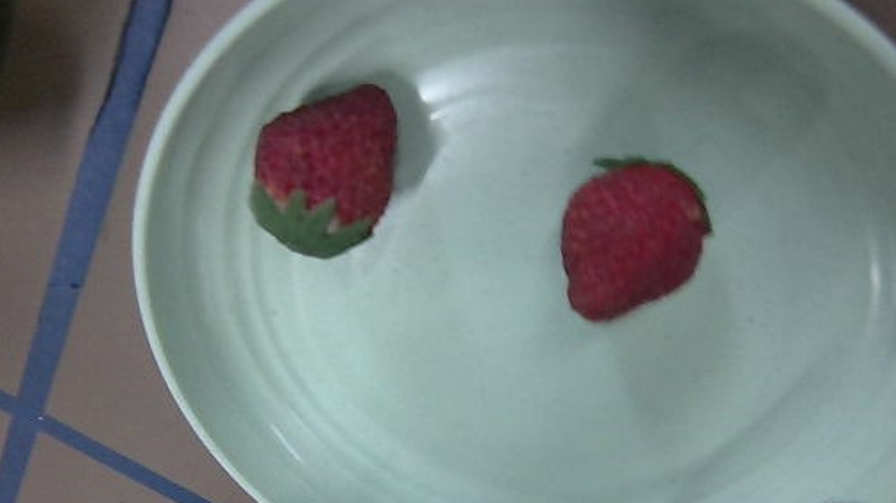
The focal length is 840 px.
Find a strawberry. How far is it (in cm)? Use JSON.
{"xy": [322, 160], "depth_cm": 17.0}
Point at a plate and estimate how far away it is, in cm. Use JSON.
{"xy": [514, 460], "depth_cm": 24.2}
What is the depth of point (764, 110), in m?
0.167
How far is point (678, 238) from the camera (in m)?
0.187
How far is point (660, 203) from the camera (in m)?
0.184
